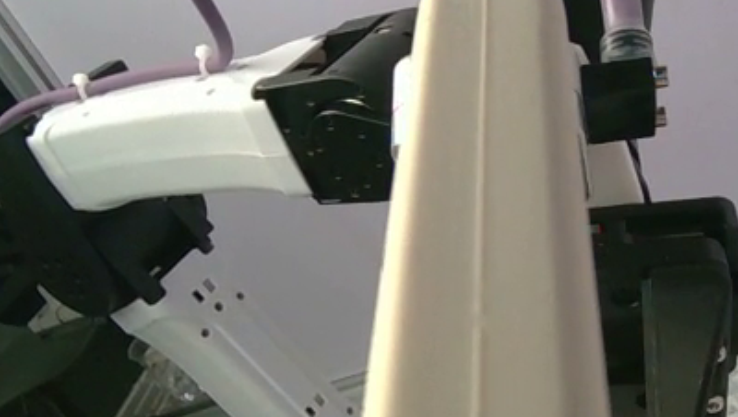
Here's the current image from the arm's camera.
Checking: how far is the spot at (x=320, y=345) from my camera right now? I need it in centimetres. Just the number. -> 93.4
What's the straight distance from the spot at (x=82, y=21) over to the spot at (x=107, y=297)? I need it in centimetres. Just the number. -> 39.4
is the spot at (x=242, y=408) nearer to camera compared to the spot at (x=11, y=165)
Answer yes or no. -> No.
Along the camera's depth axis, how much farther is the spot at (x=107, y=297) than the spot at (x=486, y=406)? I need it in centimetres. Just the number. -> 40.4
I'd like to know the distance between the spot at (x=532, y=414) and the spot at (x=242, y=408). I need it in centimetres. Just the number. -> 46.7
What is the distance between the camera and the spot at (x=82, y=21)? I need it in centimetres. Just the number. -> 78.3
